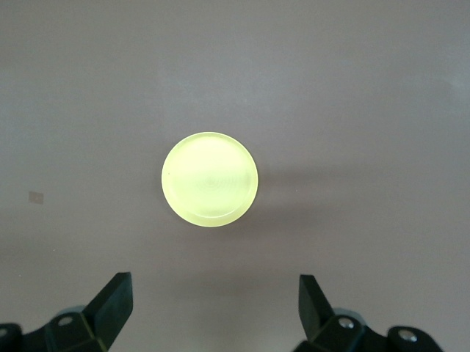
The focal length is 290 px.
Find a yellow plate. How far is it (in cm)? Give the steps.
Pixel: (209, 174)
Edges: (161, 179), (257, 179)
Size in the image = 257 - 161 = 96 px
True size ≈ 18.6 cm
Depth = focal length · true size / size in the image = 290 · 18.6 / 96 = 56.2 cm
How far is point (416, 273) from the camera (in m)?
0.583
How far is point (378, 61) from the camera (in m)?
0.522
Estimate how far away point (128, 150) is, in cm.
55.8
